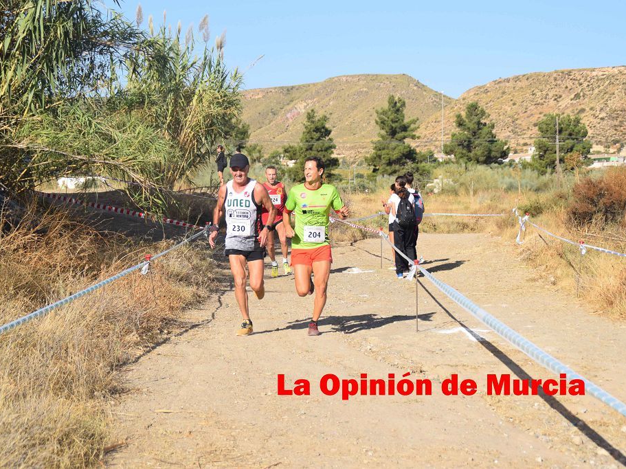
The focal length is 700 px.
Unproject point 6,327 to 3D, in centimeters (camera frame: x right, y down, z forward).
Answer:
(-213, 65, 484)

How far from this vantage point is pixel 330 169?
162 feet

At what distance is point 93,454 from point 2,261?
4.49 m

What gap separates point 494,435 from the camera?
15.4 feet

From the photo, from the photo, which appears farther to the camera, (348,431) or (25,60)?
(25,60)

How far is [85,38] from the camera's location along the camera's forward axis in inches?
471

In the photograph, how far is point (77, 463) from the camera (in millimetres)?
3983

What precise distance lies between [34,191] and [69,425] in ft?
22.0

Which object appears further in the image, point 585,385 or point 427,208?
point 427,208

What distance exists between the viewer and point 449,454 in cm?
436

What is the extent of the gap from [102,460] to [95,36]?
31.7ft

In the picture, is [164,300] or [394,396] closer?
[394,396]

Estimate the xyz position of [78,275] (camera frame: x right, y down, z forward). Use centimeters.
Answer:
(-289, 51, 863)

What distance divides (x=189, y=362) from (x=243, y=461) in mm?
2486

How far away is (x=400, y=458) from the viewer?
4304 mm

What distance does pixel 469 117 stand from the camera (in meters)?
60.8

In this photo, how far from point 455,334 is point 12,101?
23.9ft

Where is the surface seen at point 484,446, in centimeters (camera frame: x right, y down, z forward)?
(109, 135, 449)

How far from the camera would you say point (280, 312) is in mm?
9440

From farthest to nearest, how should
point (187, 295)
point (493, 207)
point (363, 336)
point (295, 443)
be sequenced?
1. point (493, 207)
2. point (187, 295)
3. point (363, 336)
4. point (295, 443)

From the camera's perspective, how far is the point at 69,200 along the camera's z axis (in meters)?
11.8

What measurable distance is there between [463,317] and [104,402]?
16.5ft

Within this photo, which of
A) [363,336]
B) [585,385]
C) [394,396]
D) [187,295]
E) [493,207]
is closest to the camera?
[585,385]
